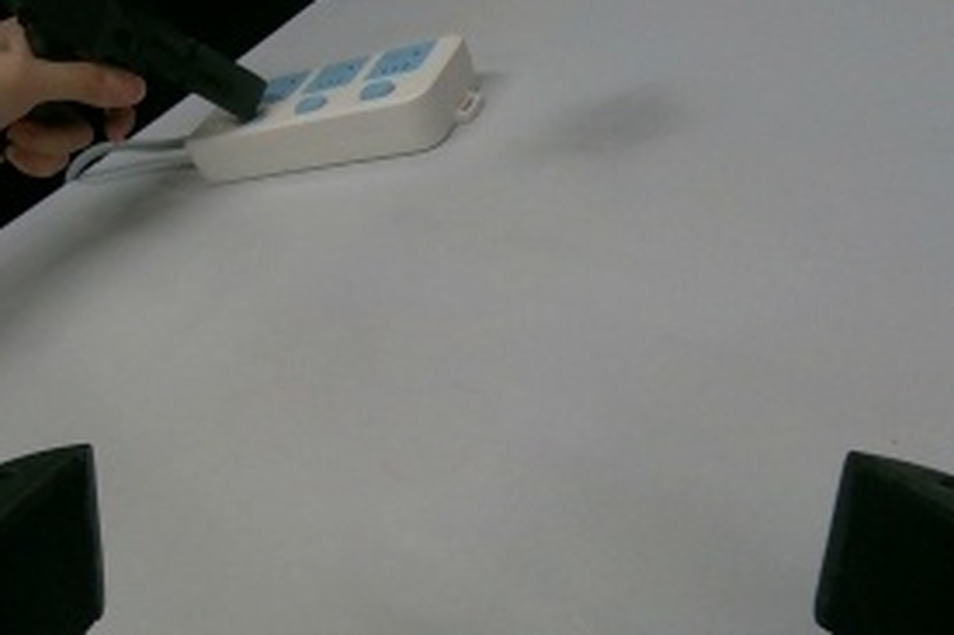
- the power strip max extent: 16.8 centimeters
